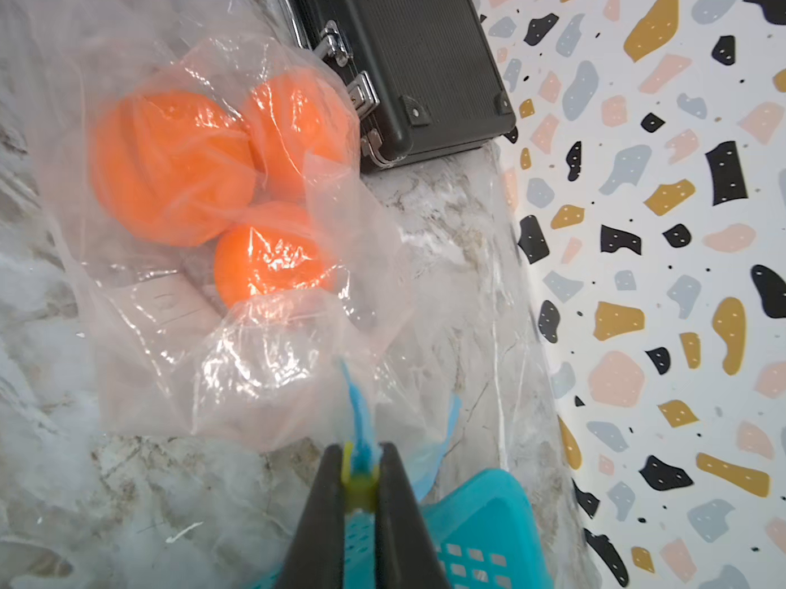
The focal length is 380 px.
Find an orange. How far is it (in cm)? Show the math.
Pixel: (171, 155)
Edges: (117, 220), (223, 110)
Span in pixels = sqrt((223 - 117)**2 + (220 - 110)**2) = 153 px
Actual span ~ 7.3 cm
Distance from the camera = focal length * actual span / span in pixels = 380 * 7.3 / 153 = 18.1 cm
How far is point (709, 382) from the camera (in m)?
0.369
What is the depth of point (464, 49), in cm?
38.5
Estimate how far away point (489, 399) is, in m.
0.376
